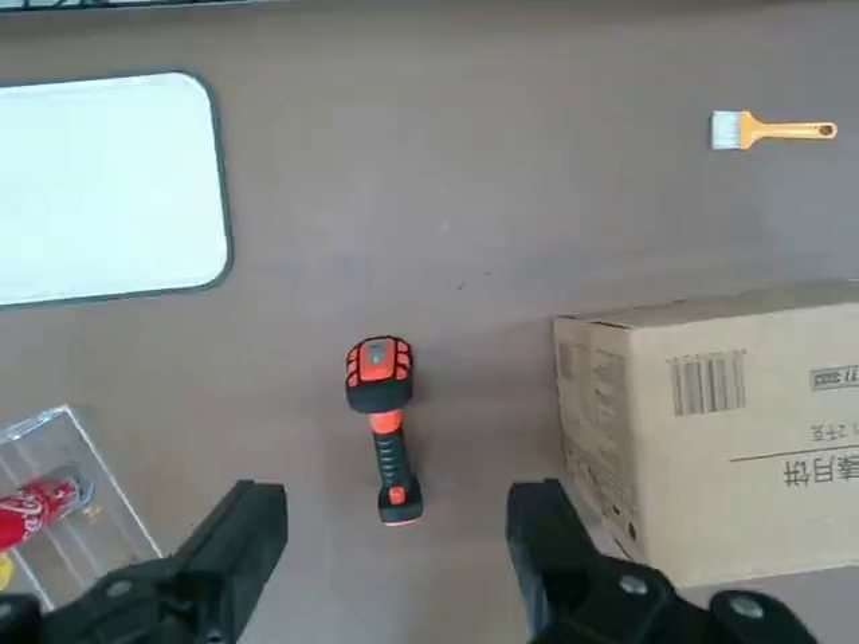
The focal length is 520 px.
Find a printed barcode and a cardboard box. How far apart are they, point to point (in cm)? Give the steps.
Printed barcode: pixel (706, 384), depth ≈ 37.8 cm
Cardboard box: pixel (724, 415), depth ≈ 37.9 cm
Difference across the image ≈ 2.7 cm
Depth difference = 37.9 − 37.8 = 0.1 cm
Straight-line distance = √(difference across the image² + depth difference²) = √(2.7² + 0.1²) = 2.7 cm
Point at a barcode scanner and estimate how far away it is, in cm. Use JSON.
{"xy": [381, 424], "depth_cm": 53.9}
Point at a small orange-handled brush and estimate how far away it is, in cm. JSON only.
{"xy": [767, 130], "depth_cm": 59.9}
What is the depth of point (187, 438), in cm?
61.0
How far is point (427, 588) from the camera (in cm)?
62.7
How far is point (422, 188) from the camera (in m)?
0.595
